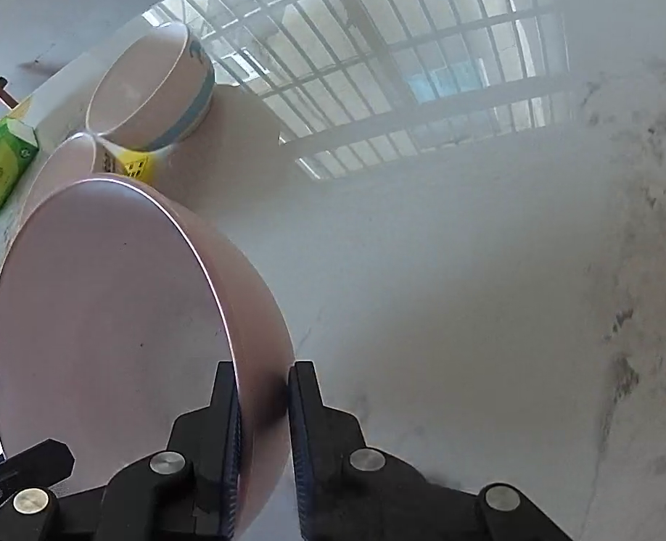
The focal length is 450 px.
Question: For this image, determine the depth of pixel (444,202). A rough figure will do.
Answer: approx. 8 in

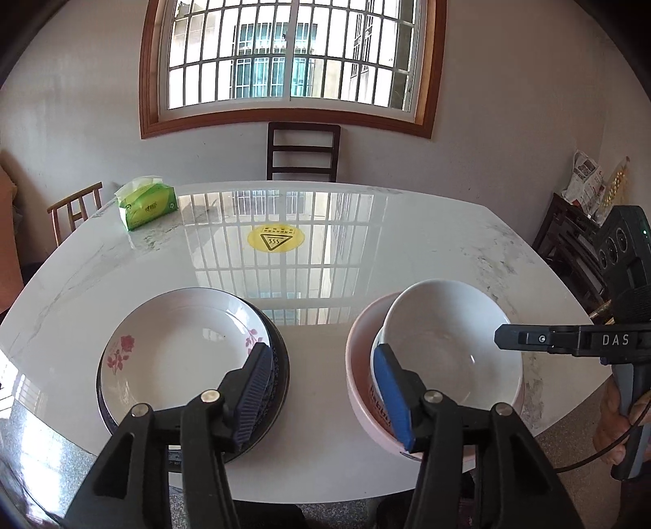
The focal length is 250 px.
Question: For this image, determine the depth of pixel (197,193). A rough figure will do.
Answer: approx. 25 in

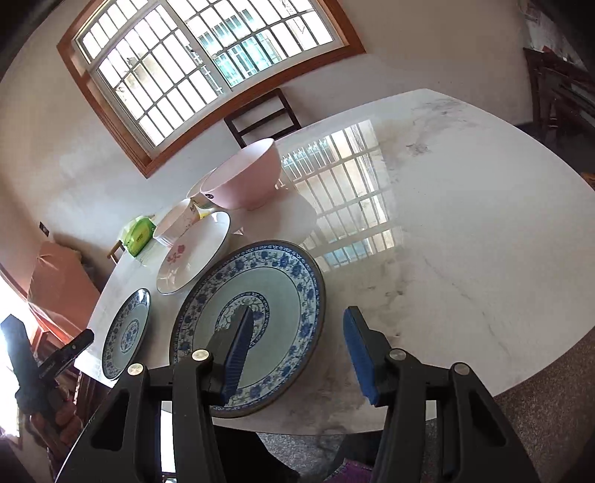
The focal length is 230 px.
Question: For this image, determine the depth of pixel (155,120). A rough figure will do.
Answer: approx. 47 in

